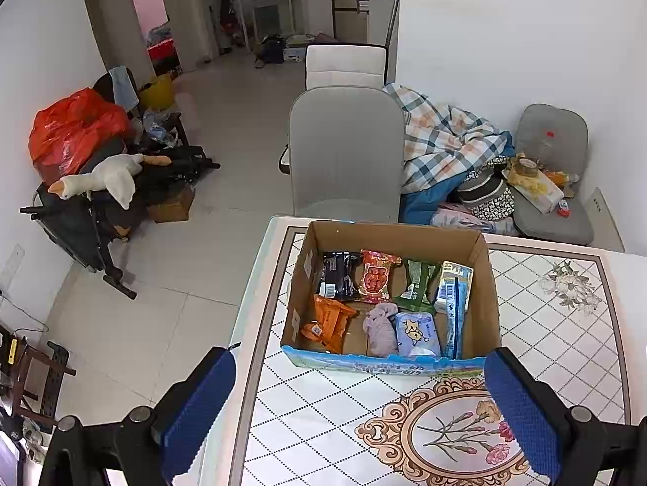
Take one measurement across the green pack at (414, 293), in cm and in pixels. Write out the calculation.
True span ~ 9.6 cm
Opposite edges: (412, 311), (420, 261)
Span in the image = sqrt((420 - 412)**2 + (311 - 261)**2) = 51 px
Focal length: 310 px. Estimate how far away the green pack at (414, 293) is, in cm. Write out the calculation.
Distance from the camera = focal length * true span / span in the image = 310 * 9.6 / 51 = 58.4 cm
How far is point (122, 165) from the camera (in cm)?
112.1
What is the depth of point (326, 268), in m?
0.585
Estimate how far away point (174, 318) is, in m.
1.293
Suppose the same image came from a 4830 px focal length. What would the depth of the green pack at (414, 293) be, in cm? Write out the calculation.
Distance from the camera = focal length * true span / span in the image = 4830 * 9.6 / 51 = 909.2 cm
